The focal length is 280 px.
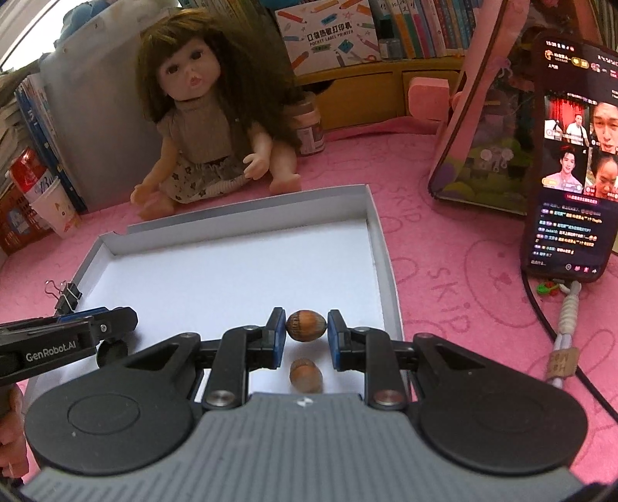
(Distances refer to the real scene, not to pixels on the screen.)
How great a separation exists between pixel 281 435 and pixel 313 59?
37.9cm

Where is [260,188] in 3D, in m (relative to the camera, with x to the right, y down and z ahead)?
(-0.049, -0.064, 0.312)

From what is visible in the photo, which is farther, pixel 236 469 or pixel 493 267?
pixel 493 267

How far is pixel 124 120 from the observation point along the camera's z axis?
34.7 centimetres

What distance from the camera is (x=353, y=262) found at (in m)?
0.212

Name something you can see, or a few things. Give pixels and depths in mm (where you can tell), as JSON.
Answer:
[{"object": "lit phone", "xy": [568, 174]}, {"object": "brown ridged nut", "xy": [306, 324], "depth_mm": 138}]

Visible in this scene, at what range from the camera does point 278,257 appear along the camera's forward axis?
0.233 m

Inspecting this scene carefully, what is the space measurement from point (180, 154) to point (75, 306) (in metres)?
0.224

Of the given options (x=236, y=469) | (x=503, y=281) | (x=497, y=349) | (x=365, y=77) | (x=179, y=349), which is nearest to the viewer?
(x=236, y=469)

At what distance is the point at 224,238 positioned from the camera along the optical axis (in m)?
0.264

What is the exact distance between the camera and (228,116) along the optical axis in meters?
0.283

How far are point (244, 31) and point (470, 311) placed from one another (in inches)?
13.06

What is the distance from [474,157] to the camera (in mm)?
193

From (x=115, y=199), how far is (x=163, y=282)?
279 millimetres

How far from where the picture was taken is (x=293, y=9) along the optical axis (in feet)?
0.864

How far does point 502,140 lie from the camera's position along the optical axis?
174mm

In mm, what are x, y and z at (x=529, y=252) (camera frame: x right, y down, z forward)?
(157, 4, 157)

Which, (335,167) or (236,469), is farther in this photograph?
(335,167)
